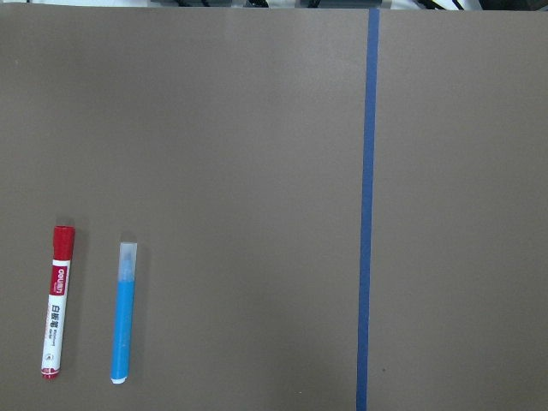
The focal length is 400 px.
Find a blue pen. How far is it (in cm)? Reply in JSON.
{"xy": [128, 248], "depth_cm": 37.0}
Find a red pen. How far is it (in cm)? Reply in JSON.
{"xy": [63, 235], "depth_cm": 36.6}
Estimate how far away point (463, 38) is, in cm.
37.5
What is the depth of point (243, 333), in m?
0.381
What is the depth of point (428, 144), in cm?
37.7
